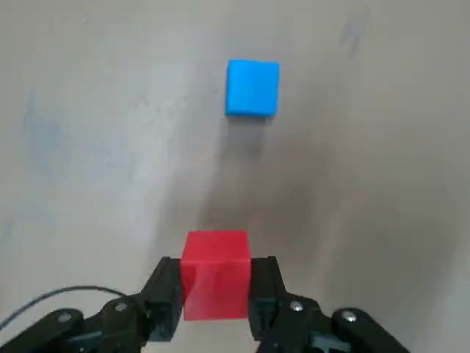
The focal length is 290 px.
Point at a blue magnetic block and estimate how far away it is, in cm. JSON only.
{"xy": [251, 87], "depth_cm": 19.5}
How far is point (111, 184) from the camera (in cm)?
22.8
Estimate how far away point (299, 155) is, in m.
0.240
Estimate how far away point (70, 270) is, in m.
0.234
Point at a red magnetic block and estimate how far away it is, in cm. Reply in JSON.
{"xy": [214, 274], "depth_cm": 12.7}
